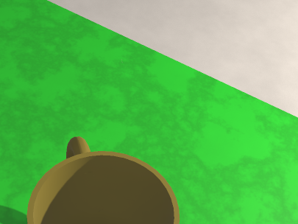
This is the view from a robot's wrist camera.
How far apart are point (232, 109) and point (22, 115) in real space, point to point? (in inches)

I'd say 7.3 inches.

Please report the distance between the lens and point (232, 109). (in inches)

Depth: 19.3 inches.

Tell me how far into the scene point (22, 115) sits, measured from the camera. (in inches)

The camera is 17.8 inches from point (22, 115).

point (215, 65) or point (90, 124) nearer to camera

Looks like point (90, 124).

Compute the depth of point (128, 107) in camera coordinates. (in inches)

The camera is 18.7 inches from point (128, 107).

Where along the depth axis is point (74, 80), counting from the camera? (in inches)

Roughly 19.1 inches from the viewpoint.

